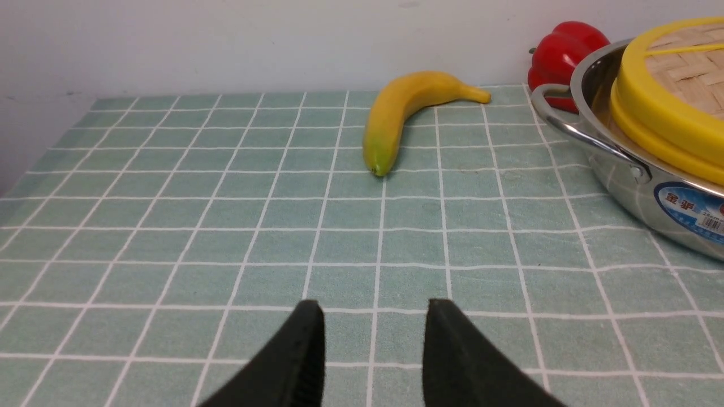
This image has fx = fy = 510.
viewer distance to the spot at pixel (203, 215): 403 mm
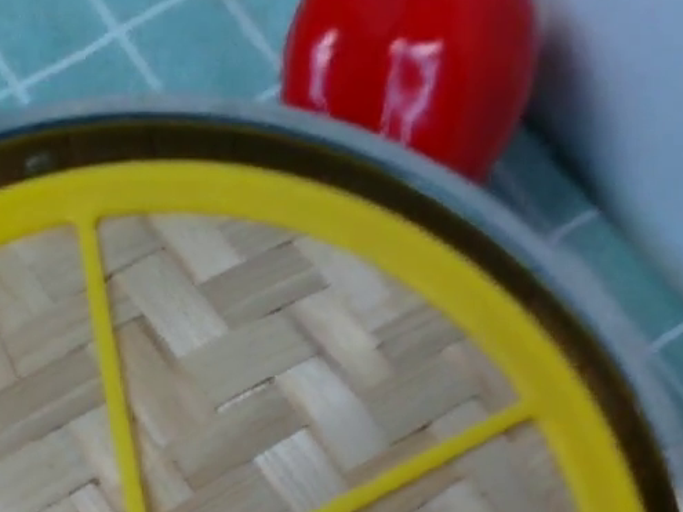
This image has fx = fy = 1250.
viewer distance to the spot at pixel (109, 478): 271 mm
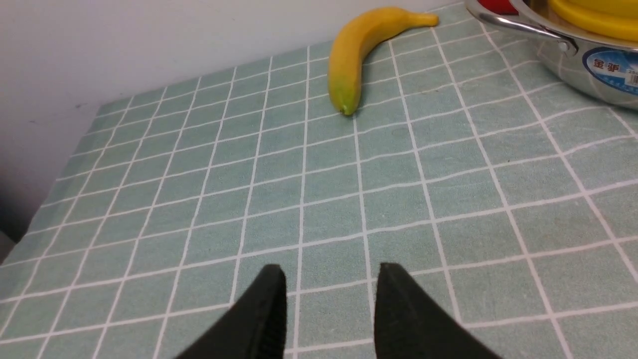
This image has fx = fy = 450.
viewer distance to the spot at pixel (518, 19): 307 mm
